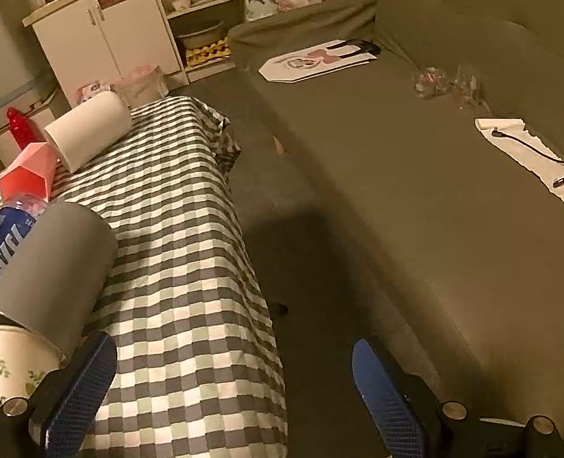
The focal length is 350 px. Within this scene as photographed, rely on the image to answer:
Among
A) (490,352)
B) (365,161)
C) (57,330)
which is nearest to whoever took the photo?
(57,330)

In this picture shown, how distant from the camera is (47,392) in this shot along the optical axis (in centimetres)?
6.8

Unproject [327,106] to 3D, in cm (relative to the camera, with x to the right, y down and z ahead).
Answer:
(11.4, -29.2, 79.6)

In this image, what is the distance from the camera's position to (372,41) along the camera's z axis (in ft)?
3.478

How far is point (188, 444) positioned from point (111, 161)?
0.341 metres

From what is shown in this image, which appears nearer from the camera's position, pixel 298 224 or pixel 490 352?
pixel 490 352

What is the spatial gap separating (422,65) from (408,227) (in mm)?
644

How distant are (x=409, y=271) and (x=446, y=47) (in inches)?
26.61

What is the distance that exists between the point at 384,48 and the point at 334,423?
1.096 m

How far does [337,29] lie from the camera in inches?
41.97

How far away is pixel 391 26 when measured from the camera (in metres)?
0.962

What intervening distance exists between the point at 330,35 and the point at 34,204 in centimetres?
112.3

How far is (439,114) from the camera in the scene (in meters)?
0.709

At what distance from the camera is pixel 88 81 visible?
5.443ft

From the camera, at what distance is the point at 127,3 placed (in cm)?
146.4

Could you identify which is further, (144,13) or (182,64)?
(182,64)

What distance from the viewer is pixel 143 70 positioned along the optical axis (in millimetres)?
1623

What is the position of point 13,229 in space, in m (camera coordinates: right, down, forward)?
(-0.211, -0.002, 0.217)

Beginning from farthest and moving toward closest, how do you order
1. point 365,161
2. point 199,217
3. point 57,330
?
1. point 365,161
2. point 199,217
3. point 57,330

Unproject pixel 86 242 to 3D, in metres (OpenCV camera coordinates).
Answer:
(-0.130, 0.008, 0.208)

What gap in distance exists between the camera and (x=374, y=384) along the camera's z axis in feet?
0.324

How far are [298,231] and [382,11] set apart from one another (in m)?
0.797

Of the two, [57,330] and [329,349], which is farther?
[329,349]
